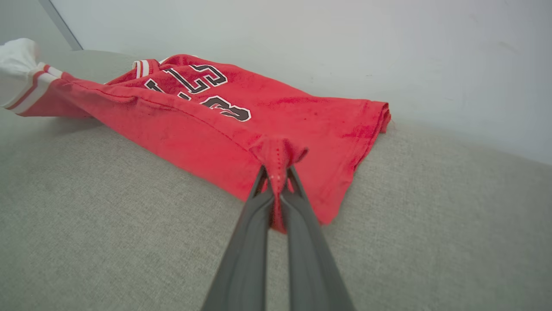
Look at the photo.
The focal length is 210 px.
**distance from camera to the spot at (117, 164)?**
23.0cm

**Can you tell if the spot at (107, 65) is closer to the camera than the spot at (212, 255)?**
no

**Give me the range from the camera to the spot at (170, 242).**
17.3cm

**Is the gap between the camera and the spot at (365, 198) smaller than 8cm?**
no

**What is the depth value of the spot at (196, 286)?**
15.3cm

**In this picture, how far from the camera is the spot at (298, 36)?**
39.9cm

**From the spot at (117, 164), how far is the spot at (212, 255)?**
15.6cm

